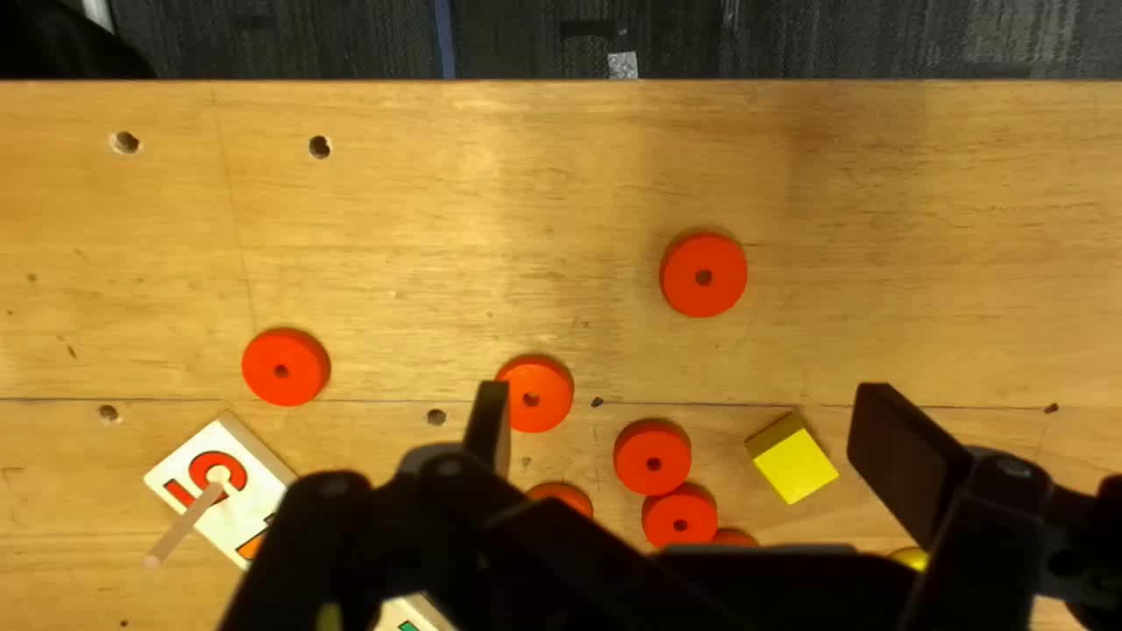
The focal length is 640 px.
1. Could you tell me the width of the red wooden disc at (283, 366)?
approximately 3.8 cm
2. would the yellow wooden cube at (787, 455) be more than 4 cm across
no
